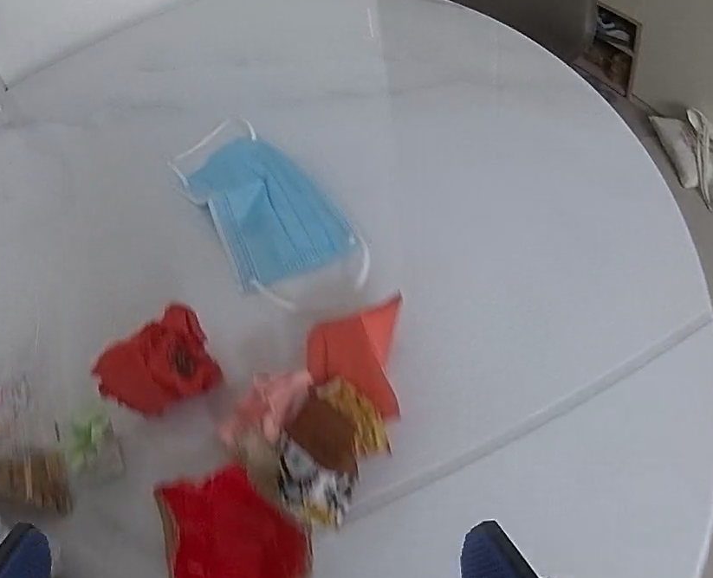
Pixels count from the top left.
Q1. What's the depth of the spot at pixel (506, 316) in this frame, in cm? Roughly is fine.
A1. The distance from the camera to the spot at pixel (506, 316) is 31 cm.

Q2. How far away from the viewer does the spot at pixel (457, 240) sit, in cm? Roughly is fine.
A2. In this image, the depth of the spot at pixel (457, 240) is roughly 35 cm.

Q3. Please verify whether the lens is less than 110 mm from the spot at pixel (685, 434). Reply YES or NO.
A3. NO.

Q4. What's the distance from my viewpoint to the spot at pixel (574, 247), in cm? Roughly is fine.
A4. Relative to the camera, the spot at pixel (574, 247) sits at a depth of 34 cm.

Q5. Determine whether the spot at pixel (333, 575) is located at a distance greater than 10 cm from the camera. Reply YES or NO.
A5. YES.

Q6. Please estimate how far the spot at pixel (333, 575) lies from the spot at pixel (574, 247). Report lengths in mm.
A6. The distance from the spot at pixel (333, 575) to the spot at pixel (574, 247) is 256 mm.

